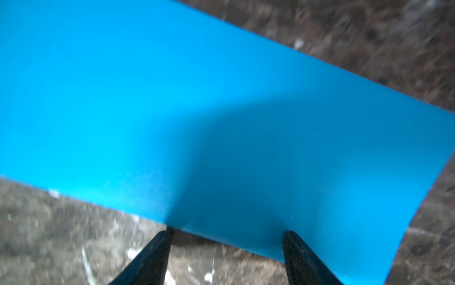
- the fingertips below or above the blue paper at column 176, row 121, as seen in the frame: below
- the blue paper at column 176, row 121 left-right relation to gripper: left
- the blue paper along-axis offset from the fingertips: 1.8 cm
